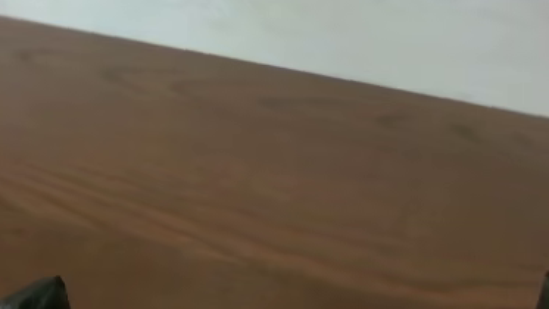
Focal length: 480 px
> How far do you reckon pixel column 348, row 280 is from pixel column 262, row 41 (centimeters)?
36.4 centimeters
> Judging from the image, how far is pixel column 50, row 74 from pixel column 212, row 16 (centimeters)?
20.0 centimeters
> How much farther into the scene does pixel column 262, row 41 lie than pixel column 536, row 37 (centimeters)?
8.6 centimeters
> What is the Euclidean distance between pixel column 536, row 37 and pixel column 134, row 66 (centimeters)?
46.6 centimeters
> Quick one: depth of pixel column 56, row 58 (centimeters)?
57.7 centimeters
